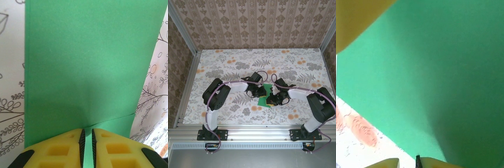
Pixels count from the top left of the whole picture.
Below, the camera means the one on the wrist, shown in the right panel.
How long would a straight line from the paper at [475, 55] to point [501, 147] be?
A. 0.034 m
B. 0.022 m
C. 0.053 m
A

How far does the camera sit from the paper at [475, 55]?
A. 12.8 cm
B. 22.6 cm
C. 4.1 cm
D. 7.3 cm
D

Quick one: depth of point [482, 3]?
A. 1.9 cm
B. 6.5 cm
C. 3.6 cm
B

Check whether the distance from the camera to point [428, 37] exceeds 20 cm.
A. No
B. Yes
A

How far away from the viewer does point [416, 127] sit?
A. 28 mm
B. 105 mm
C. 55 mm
B

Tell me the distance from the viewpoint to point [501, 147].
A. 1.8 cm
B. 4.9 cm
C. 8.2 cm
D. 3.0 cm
C

